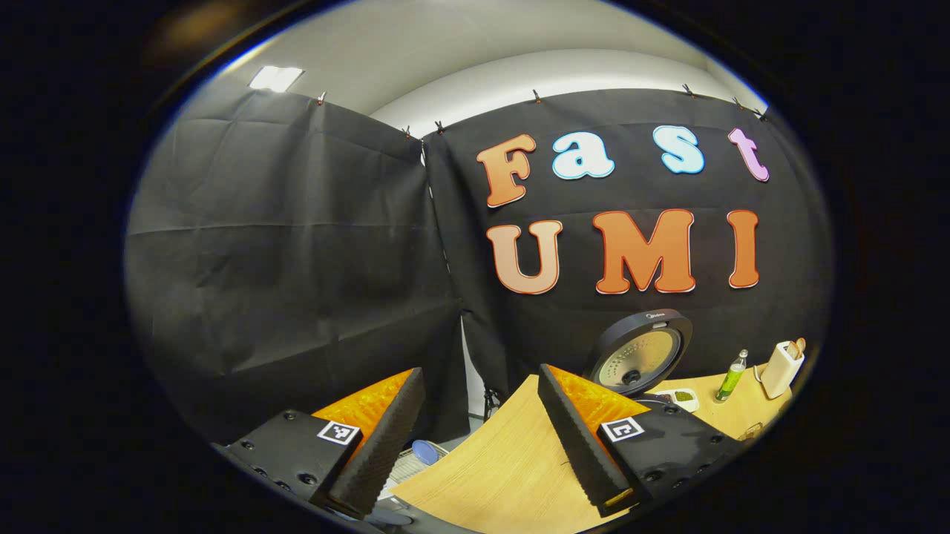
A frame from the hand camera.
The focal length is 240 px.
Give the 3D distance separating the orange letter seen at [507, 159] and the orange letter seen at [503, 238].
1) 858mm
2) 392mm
2

